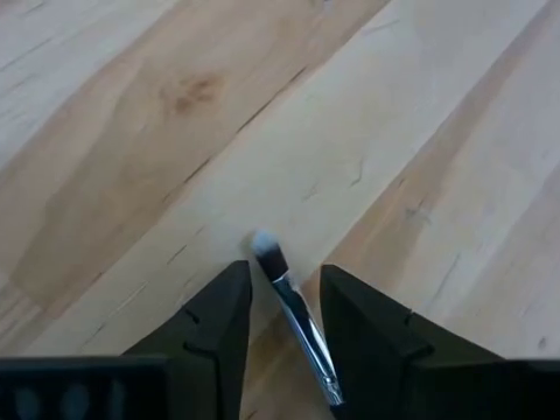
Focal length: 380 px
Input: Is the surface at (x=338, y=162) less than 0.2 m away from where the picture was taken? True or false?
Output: true
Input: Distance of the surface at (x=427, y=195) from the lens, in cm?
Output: 11.9 cm
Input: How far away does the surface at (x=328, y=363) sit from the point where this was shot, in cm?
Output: 10.2 cm
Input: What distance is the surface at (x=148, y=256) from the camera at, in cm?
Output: 9.5 cm
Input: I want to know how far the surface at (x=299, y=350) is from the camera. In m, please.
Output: 0.103 m
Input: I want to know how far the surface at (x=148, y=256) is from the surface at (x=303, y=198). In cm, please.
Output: 4.4 cm
